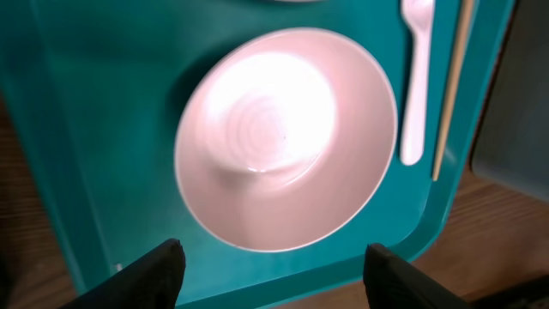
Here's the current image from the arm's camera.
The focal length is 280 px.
[request] Before approaching the white fork, how far must I move horizontally and vertically to be lined up?
[reply] right by 96 millimeters, up by 73 millimeters
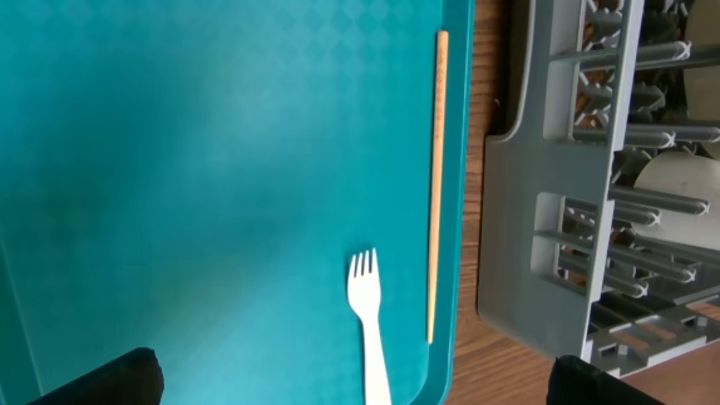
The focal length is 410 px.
[request] Before approaching the wooden chopstick, how far must I move horizontally and vertically to be lined up?
[reply] right by 59 millimeters, up by 66 millimeters
